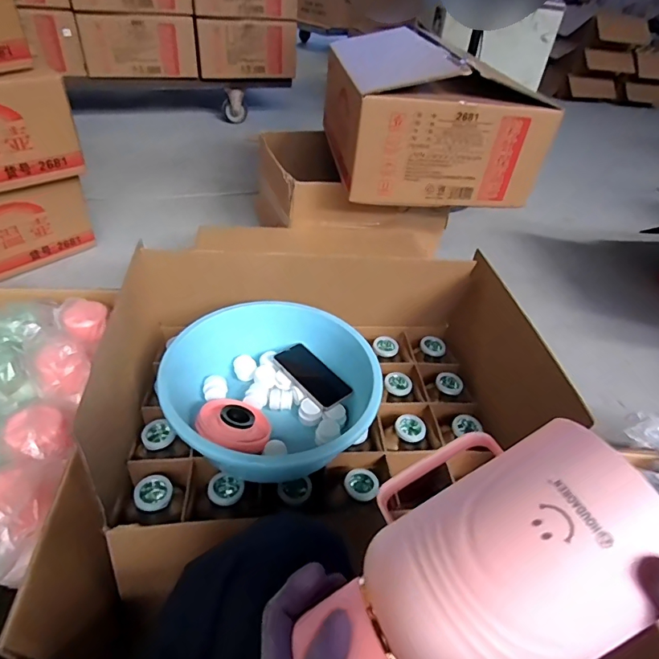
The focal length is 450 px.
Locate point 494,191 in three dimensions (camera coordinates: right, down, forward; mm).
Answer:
(461, -384, 1253)

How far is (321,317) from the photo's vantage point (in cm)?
84.4

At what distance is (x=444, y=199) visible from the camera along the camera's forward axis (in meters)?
1.248

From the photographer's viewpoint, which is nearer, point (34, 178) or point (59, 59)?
point (34, 178)

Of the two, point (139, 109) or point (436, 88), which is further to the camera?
point (139, 109)

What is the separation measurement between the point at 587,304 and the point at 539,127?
717 millimetres

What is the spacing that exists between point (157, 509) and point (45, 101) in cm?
106.9

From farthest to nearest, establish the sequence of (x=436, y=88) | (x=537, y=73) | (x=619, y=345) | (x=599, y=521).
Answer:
(x=537, y=73) → (x=619, y=345) → (x=436, y=88) → (x=599, y=521)

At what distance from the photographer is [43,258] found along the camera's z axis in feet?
4.367

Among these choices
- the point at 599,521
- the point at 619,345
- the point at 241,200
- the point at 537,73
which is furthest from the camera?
the point at 537,73

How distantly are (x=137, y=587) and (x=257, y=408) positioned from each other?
1.048ft

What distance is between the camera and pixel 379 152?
3.662 ft

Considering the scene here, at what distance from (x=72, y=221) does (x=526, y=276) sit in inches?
59.40

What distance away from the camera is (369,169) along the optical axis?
114.0 cm

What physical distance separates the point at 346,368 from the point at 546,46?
2.253 m

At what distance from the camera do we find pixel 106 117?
220.7 centimetres

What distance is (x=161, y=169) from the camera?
2461 mm

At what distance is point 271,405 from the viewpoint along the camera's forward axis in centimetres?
81.5

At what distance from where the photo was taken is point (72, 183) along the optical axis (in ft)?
4.279

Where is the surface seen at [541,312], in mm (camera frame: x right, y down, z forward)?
(717, -58, 1522)

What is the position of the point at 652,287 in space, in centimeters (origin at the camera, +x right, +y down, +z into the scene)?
(124.1, -16.2, 172.8)

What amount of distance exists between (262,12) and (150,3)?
0.556 meters

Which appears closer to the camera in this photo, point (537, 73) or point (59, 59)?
point (59, 59)
